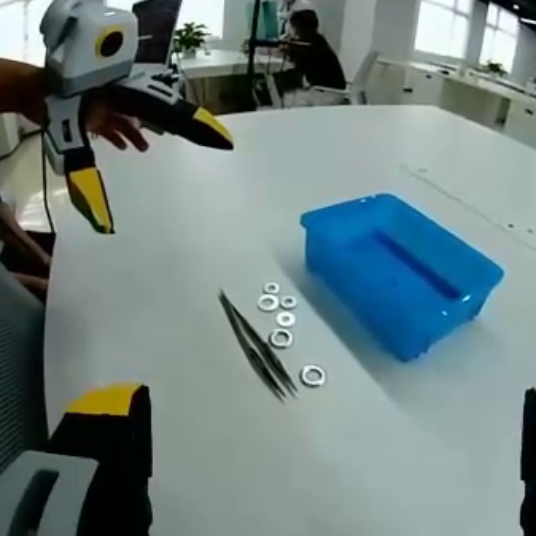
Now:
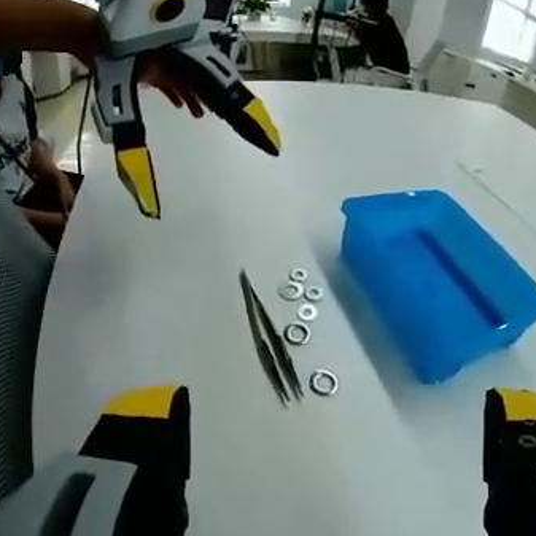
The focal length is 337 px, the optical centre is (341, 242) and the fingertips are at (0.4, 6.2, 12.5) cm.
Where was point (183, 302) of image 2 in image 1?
[171, 328]
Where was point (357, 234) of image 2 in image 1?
[318, 244]
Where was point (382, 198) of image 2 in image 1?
[337, 207]
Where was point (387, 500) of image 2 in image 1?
[388, 469]
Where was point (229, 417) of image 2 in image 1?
[233, 419]
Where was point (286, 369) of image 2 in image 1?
[277, 370]
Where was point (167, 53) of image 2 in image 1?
[111, 90]
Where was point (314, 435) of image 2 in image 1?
[310, 423]
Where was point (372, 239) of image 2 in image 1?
[333, 246]
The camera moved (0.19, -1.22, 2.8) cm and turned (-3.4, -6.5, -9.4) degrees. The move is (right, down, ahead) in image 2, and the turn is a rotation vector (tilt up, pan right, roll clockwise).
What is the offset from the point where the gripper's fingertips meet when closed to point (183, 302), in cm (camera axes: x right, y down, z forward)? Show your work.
Same point in image 1: (171, 328)
Lens distortion: too large to triangulate
Depth ~ 23.9 cm
Right of the camera ~ -12.3 cm
Down from the camera ~ 4.7 cm
Offset = (right, down, depth) - fingertips = (-12.3, 4.7, 23.9) - (0.4, 6.2, 12.5) = (-12.7, -1.5, 11.4) cm
Between the fingers? no
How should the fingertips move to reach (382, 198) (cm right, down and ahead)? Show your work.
Same point in image 1: (337, 207)
Lens distortion: too large to triangulate
Depth ~ 30.7 cm
Right of the camera = (x - centre x) * depth / focal length = (382 - 341) * 30.7 / 337 = 3.7 cm
Down from the camera = (y - centre y) * depth / focal length = (198 - 242) * 30.7 / 337 = -4.0 cm
Offset = (right, down, depth) - fingertips = (3.7, -4.0, 30.7) - (0.4, 6.2, 12.5) = (3.3, -10.2, 18.2) cm
Between the fingers? no
